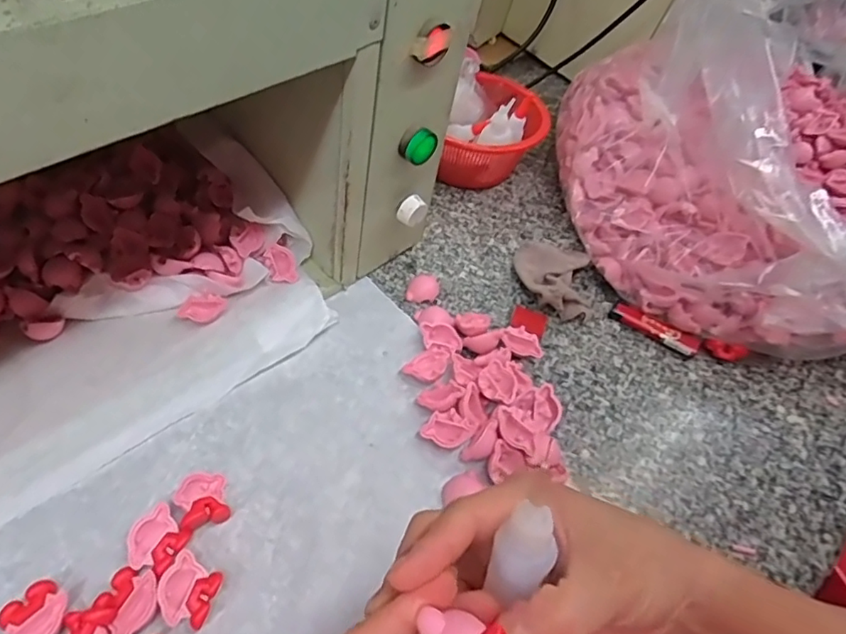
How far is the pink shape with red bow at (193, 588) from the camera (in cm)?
33.7
